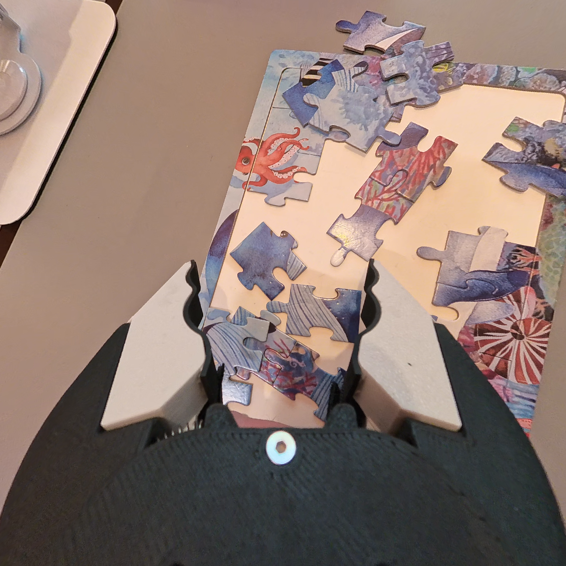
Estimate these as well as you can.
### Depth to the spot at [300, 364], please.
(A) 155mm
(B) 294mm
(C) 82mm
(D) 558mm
(A)

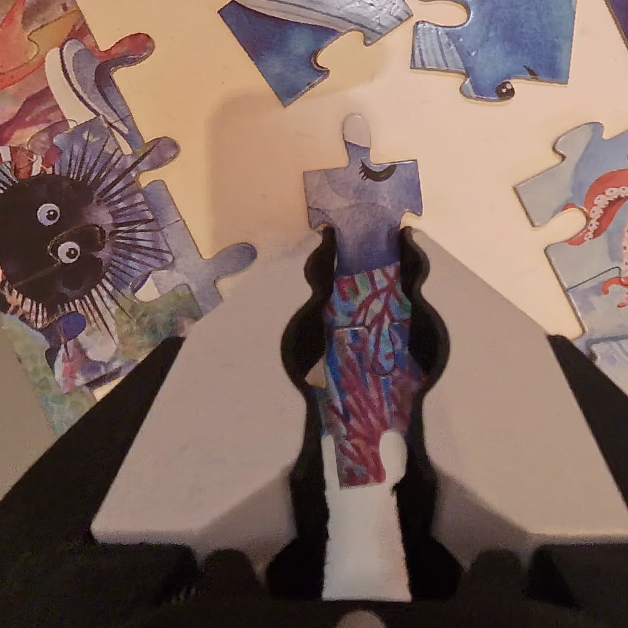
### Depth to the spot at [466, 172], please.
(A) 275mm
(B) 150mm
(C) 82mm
(B)

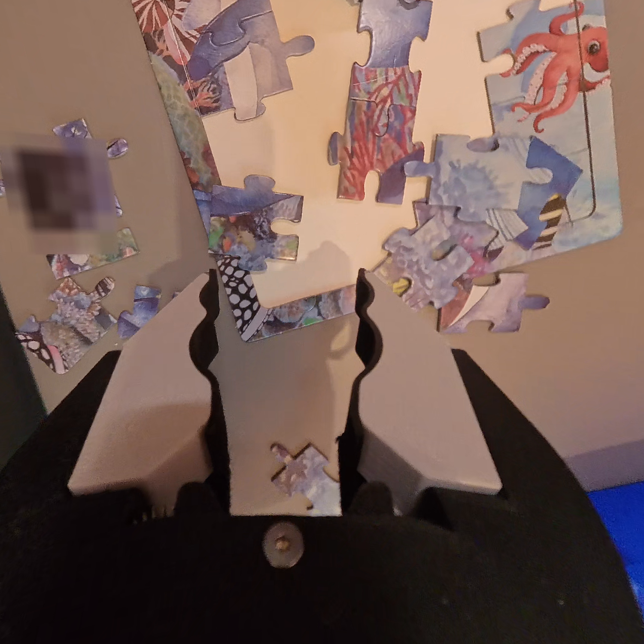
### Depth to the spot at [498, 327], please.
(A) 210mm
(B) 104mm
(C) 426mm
(A)

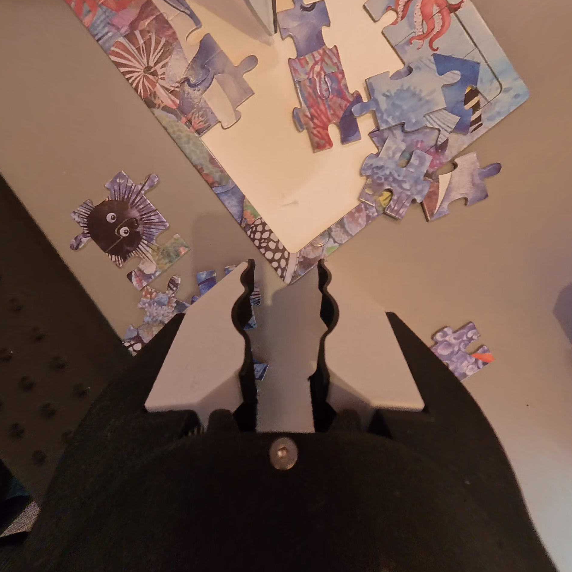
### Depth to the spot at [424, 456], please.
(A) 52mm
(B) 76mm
(A)

